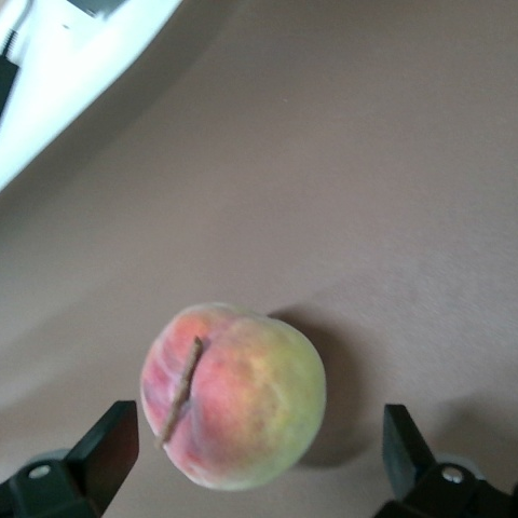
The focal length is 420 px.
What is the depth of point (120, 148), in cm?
34.6
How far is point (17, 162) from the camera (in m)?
0.46
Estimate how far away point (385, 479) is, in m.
0.19
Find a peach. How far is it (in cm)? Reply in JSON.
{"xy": [247, 421], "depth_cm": 15.3}
